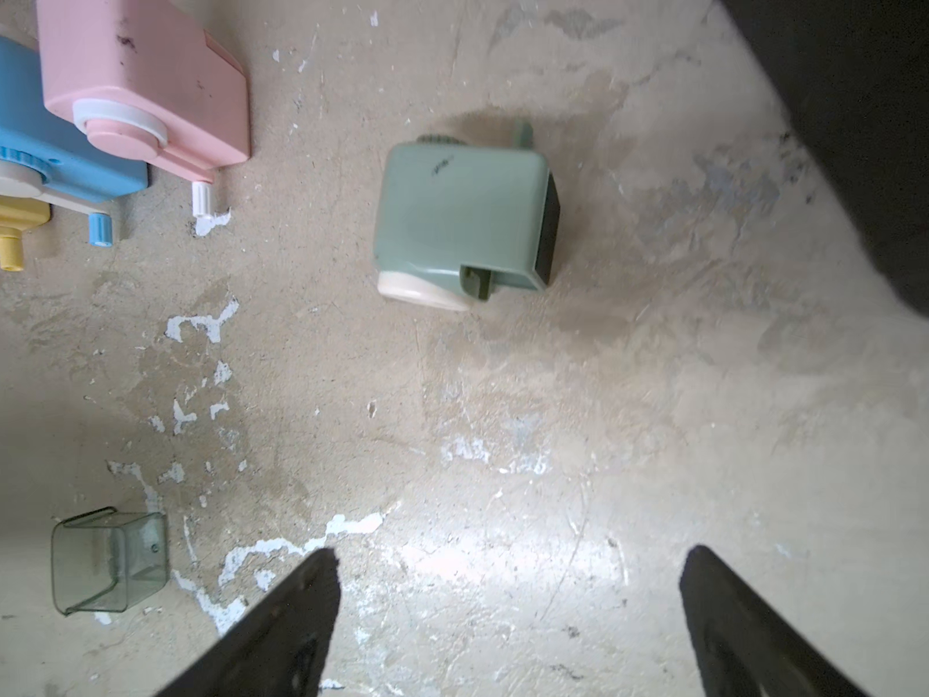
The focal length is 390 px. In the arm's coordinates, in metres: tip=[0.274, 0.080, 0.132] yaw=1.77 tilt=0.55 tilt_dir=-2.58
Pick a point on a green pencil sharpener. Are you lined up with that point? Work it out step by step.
Green pencil sharpener: pixel (464, 223)
Going straight down, the gripper lands at: (556, 458)
Gap right in the image ~ -0.034 m
Gap up in the image ~ 0.104 m
Image right, in the arm's axes = (cos(yaw), sin(yaw)) = (cos(1.77), sin(1.77)) = (-0.198, 0.980)
Image up, in the arm's axes = (-sin(yaw), cos(yaw)) = (-0.980, -0.198)
Move = gap right * image right + gap up * image up = -0.034 * (-0.198, 0.980) + 0.104 * (-0.980, -0.198) = (-0.095, -0.054) m
New position = tip + move = (0.274, 0.080) + (-0.095, -0.054) = (0.179, 0.026) m
Distance to move = sqrt((-0.095)**2 + (-0.054)**2) = 0.109 m
Lined up (within 0.02 m)? 0.109 >= 0.02, so no
